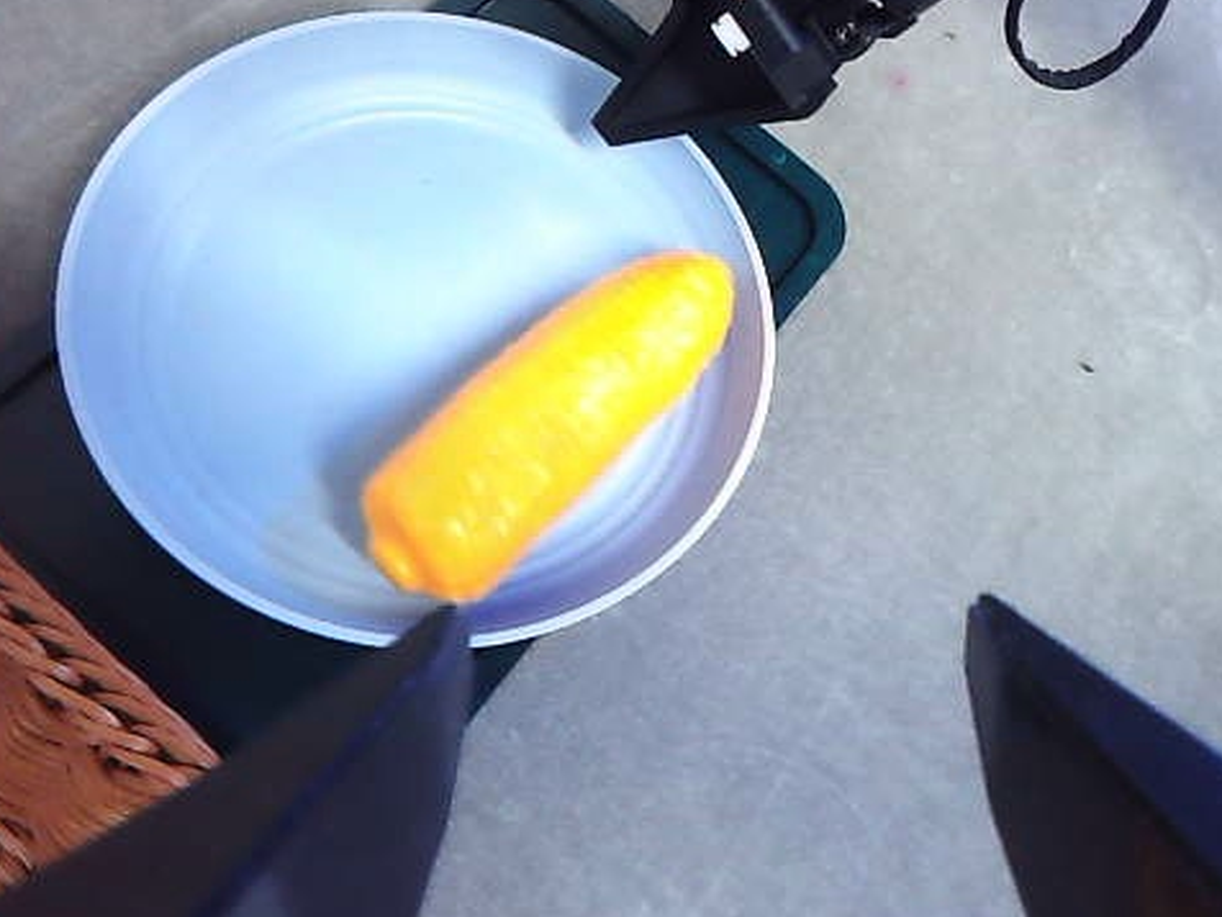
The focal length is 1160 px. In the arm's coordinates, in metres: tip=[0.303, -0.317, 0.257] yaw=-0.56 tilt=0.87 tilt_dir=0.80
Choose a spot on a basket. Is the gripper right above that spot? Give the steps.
Basket: at (26, 743)
Where the gripper would land: (527, 843)
Offset right in the image ≈ -0.116 m
Offset up in the image ≈ 0.014 m
Image right, in the arm's axes = (cos(yaw), sin(yaw)) = (cos(-0.56), sin(-0.56)) = (0.847, -0.531)
Image up, in the arm's axes = (-sin(yaw), cos(yaw)) = (0.531, 0.847)
Move = offset right · image right + offset up · image up = -0.116 · (0.847, -0.531) + 0.014 · (0.531, 0.847) = (-0.091, 0.073) m
Target = tip + move = (0.303, -0.317) + (-0.091, 0.073) = (0.212, -0.244) m
Distance to move = √((-0.091)² + 0.073²) = 0.117 m
Lined up (within 0.02 m)? 0.117 ≥ 0.02, so no
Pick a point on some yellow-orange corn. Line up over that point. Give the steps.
Yellow-orange corn: at (540, 422)
Where the gripper would land: (527, 843)
Offset right in the image ≈ -0.010 m
Offset up in the image ≈ 0.104 m
Image right, in the arm's axes = (cos(yaw), sin(yaw)) = (cos(-0.56), sin(-0.56)) = (0.847, -0.531)
Image up, in the arm's axes = (-sin(yaw), cos(yaw)) = (0.531, 0.847)
Move = offset right · image right + offset up · image up = -0.010 · (0.847, -0.531) + 0.104 · (0.531, 0.847) = (0.047, 0.093) m
Target = tip + move = (0.303, -0.317) + (0.047, 0.093) = (0.350, -0.224) m
Distance to move = √(0.047² + 0.093²) = 0.104 m
Lined up already (within 0.02 m)? 0.104 ≥ 0.02, so no
